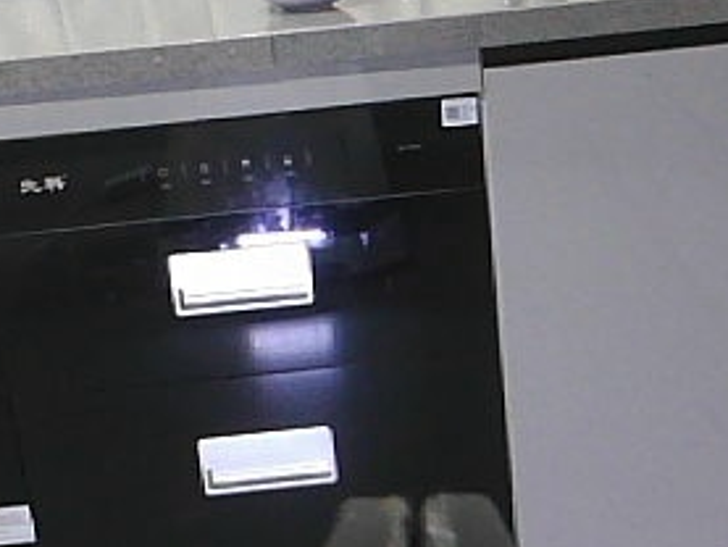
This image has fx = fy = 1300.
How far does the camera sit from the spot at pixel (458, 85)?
about 1.45 m
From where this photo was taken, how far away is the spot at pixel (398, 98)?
about 1.45 m
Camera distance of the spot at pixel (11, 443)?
about 1.60 m
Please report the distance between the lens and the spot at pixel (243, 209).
about 1.50 m
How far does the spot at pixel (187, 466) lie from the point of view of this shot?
about 1.61 m
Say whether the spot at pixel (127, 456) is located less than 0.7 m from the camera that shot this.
nope
